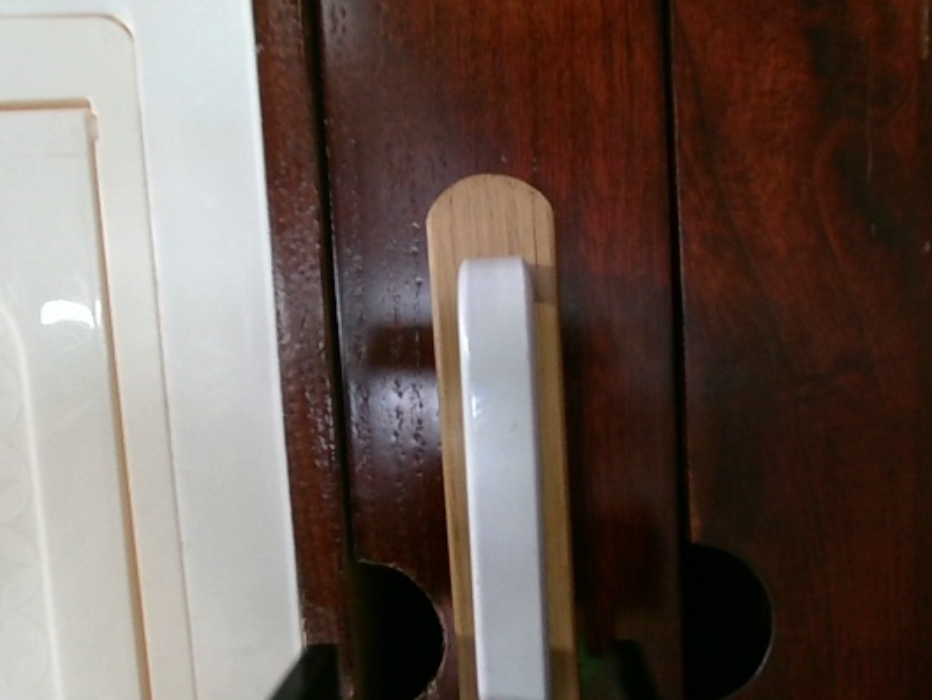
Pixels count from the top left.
Operator: For the fingers to point straight at the white handle at (506, 513), how much horizontal and vertical travel is needed? Reply in plain English.
Robot: Move 0.011 m right and 0.039 m up to align with the white handle at (506, 513).
Operator: Where's the reddish-brown drawer at (827, 337) relative to the claw, left or right? Reply in plain English.
Robot: Right, that's it.
Operator: Shift the hand to face the pale wood strip at (444, 425): how much over and up or down? Reply in plain English.
Robot: I'd say 0.004 m left and 0.050 m up.
Operator: distance from camera to the reddish-brown drawer at (827, 337)? Reply in plain English.
Robot: Maybe 0.157 m.
Operator: End effector frame, image vertical: up or down toward the reddish-brown drawer at (827, 337)? Reply in plain English.
Robot: It has to go up to point at the reddish-brown drawer at (827, 337).
Operator: Need depth of the pale wood strip at (444, 425) from the camera. Reply in plain English.
Robot: 0.158 m.
